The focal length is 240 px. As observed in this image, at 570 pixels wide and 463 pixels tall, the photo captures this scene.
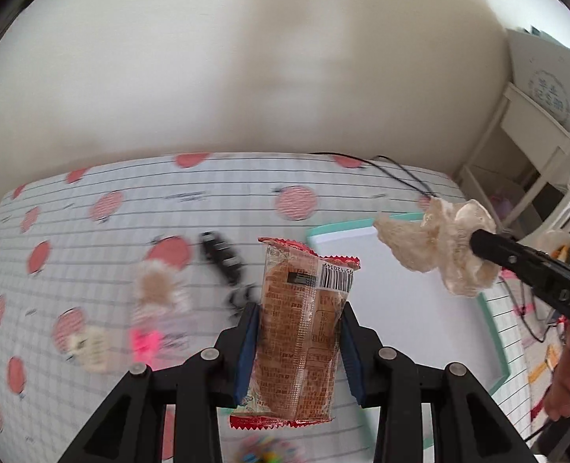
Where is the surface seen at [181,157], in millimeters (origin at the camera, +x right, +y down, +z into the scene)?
(-194, -140, 410)

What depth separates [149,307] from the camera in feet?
0.740

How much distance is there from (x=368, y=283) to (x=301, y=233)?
111 mm

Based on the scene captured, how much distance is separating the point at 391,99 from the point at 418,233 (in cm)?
38.8

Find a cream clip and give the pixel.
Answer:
(93, 346)

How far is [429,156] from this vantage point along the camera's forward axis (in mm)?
509

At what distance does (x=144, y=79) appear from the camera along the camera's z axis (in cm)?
33.8

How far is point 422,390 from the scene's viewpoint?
58 millimetres

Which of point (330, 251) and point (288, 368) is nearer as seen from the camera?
point (288, 368)

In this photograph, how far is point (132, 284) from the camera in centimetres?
26.2

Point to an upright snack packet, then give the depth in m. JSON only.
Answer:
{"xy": [300, 331], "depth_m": 0.103}

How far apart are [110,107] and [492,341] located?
2.646ft

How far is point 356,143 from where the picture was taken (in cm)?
49.3

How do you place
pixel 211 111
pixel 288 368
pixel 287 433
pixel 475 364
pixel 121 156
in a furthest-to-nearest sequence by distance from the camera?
pixel 121 156
pixel 211 111
pixel 475 364
pixel 287 433
pixel 288 368

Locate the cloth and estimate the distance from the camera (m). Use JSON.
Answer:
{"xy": [434, 248], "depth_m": 0.145}

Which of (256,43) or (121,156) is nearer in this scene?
(256,43)

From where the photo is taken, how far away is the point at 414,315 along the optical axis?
263 mm

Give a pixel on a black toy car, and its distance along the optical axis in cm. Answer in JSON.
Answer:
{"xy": [221, 255], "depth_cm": 26.8}

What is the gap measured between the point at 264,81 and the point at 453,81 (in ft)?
1.295

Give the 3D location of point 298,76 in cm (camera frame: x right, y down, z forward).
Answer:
(2.2, -28.4, 37.5)

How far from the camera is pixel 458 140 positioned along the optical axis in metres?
0.459
